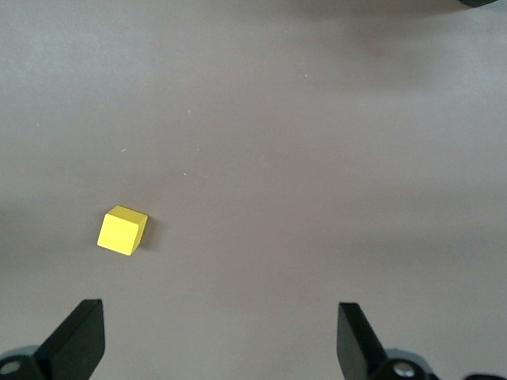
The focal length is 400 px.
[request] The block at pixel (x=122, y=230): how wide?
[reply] My estimate is 5.7 centimeters.
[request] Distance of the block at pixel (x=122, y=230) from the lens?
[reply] That's 55.4 centimeters.
